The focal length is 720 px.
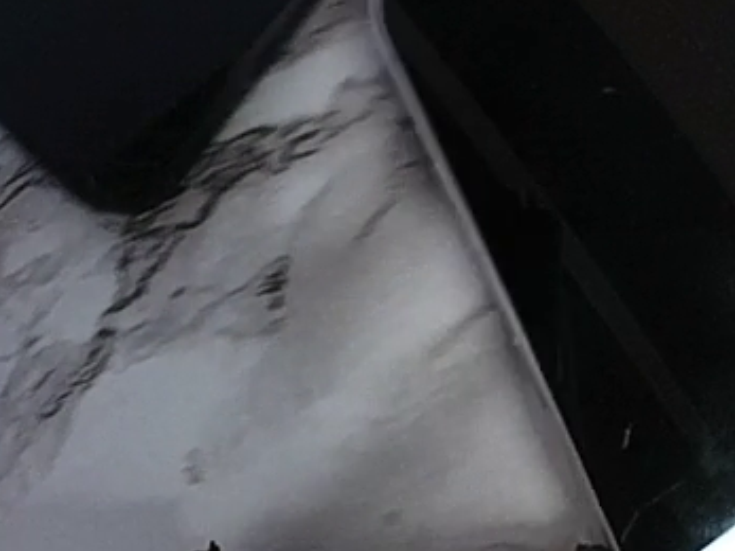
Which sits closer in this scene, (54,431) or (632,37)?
(632,37)

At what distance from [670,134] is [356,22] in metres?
0.050

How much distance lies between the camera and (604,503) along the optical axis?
0.094 m

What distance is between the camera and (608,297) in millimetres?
93

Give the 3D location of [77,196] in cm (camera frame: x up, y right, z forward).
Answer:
(1.2, -4.6, 10.7)

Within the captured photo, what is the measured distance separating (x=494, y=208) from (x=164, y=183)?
50mm

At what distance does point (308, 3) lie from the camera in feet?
0.337

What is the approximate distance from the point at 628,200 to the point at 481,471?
0.044 meters

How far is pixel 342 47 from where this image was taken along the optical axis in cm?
10.6

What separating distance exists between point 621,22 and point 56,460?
0.373ft

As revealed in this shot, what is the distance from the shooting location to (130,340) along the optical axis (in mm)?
110

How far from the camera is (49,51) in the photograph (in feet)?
0.350

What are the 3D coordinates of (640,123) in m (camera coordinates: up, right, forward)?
(0.020, 0.038, 0.092)

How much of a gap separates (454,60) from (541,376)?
0.148ft

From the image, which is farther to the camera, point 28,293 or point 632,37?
point 28,293

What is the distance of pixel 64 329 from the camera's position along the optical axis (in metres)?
0.112

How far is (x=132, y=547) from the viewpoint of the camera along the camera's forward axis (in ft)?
0.360

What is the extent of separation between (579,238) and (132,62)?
72 millimetres

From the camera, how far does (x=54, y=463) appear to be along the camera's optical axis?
0.112 m

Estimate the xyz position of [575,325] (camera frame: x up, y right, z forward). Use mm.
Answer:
(-7, 28, 93)
